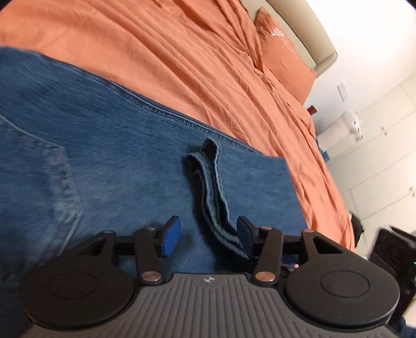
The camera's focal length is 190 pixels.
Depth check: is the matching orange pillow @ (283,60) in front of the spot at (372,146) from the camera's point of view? yep
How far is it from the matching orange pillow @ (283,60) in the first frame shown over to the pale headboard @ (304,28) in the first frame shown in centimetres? 42.4
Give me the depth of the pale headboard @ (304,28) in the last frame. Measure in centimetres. 92.6
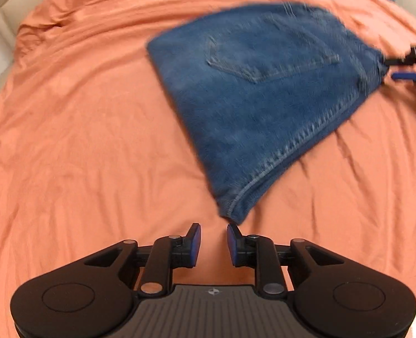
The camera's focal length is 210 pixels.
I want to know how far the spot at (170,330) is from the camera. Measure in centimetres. 4.1
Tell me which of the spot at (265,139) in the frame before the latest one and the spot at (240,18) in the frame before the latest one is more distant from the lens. spot at (240,18) in the frame before the latest one
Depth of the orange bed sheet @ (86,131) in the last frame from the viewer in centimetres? 22.9
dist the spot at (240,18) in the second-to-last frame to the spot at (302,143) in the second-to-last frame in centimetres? 61.5
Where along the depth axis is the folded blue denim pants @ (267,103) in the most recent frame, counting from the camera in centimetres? 20.5
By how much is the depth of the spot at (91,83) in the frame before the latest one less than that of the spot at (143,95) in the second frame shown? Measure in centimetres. 9.7
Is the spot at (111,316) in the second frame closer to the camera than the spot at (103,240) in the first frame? yep
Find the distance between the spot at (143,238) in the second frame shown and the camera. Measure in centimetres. 16.3
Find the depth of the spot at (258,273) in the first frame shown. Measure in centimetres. 6.2
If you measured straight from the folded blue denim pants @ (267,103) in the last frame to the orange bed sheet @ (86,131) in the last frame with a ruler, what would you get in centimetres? 22.2
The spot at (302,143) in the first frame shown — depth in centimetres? 70.6
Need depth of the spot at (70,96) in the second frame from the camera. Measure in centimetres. 27.1
